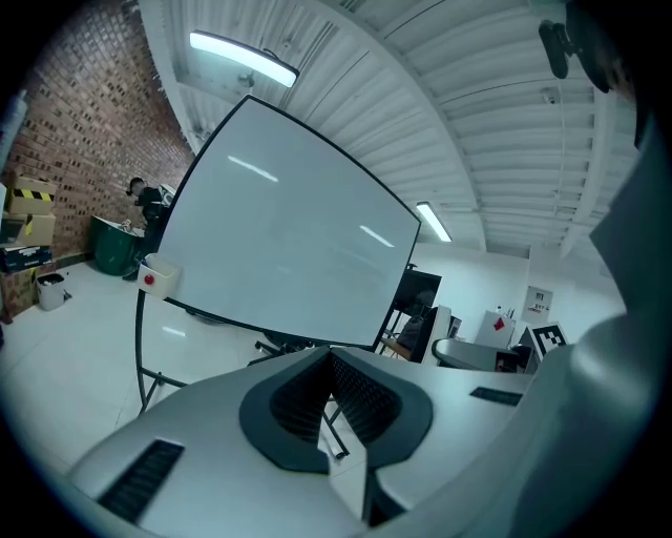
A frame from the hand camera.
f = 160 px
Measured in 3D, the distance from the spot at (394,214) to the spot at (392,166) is 1757 mm.
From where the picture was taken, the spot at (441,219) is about 2735 mm away.
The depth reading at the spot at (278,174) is 569 mm.
